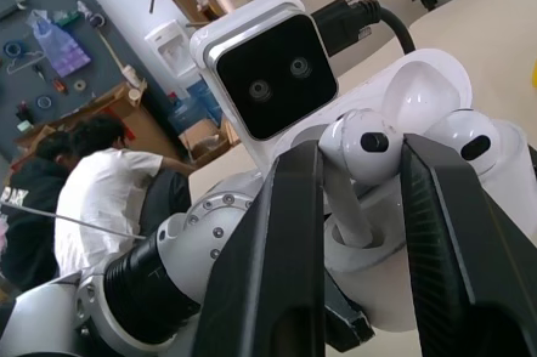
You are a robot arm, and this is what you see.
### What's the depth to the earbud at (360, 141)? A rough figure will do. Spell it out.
four inches

